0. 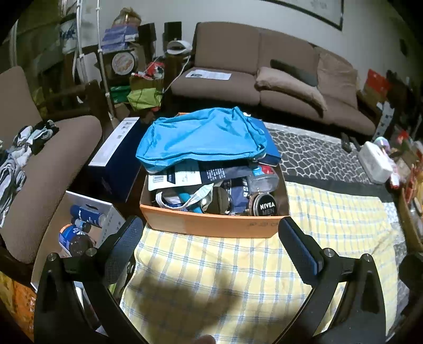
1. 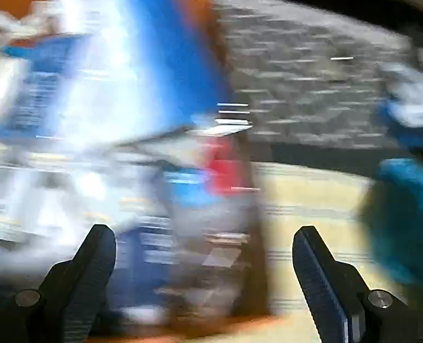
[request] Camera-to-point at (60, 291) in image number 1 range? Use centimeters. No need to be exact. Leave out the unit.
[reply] 8
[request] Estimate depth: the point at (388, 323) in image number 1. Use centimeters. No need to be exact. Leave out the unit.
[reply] 7
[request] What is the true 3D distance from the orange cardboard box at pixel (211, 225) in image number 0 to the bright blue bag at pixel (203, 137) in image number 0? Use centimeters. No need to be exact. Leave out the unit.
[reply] 15
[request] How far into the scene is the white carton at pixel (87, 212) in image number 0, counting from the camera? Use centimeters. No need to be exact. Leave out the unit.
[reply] 44
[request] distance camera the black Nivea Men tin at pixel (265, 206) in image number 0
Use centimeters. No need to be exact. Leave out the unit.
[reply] 27
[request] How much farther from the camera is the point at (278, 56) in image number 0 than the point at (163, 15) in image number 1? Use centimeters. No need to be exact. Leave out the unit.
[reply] 94
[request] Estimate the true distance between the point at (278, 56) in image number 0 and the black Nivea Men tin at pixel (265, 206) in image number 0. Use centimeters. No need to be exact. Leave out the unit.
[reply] 154
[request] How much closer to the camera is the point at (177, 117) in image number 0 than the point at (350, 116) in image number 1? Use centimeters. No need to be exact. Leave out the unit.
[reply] 8
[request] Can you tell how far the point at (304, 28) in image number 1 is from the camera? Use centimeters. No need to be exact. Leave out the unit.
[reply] 49
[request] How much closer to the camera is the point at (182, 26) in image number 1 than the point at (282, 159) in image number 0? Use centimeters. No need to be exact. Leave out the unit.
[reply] 24
